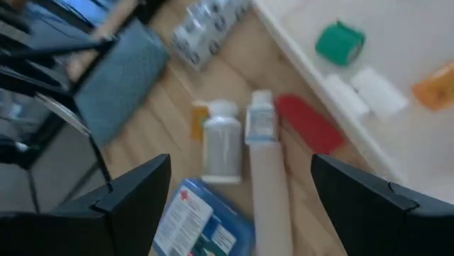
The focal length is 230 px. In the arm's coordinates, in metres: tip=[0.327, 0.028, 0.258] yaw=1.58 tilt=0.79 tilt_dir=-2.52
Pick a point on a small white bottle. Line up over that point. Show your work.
Small white bottle: at (260, 116)
Going straight down, the gripper lands at: (325, 182)
Gap right in the image ≈ -0.081 m
Gap up in the image ≈ 0.100 m
Image right, in the arm's axes = (cos(yaw), sin(yaw)) = (cos(1.58), sin(1.58)) = (-0.009, 1.000)
Image up, in the arm's axes = (-sin(yaw), cos(yaw)) = (-1.000, -0.009)
Move = gap right * image right + gap up * image up = -0.081 * (-0.009, 1.000) + 0.100 * (-1.000, -0.009) = (-0.099, -0.082) m
New position = tip + move = (0.327, 0.028) + (-0.099, -0.082) = (0.228, -0.054) m
Length of the move = sqrt((-0.099)^2 + (-0.082)^2) = 0.129 m
Lined up before moving (within 0.02 m)? 0.129 >= 0.02, so no
